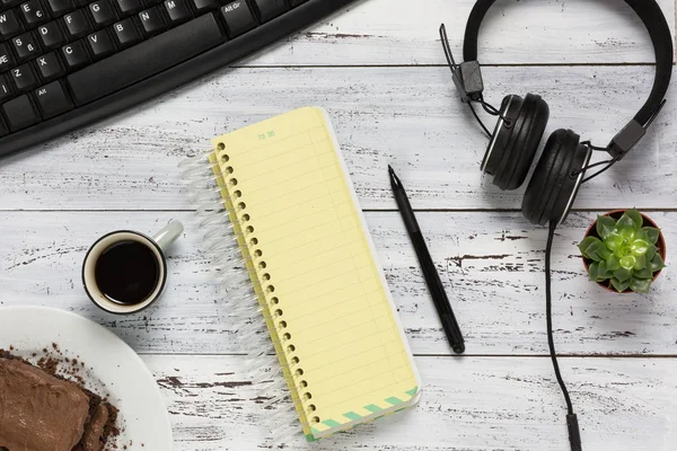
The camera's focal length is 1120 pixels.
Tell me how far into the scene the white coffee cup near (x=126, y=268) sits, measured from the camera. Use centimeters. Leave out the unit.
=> 80.2
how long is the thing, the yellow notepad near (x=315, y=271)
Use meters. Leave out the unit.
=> 0.227
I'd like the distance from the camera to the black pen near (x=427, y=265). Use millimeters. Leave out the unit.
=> 823
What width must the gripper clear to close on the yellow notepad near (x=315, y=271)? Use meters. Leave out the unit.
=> 0.089
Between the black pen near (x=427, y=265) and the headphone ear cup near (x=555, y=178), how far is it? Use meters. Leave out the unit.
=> 0.118
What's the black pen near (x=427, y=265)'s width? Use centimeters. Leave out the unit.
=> 0.9
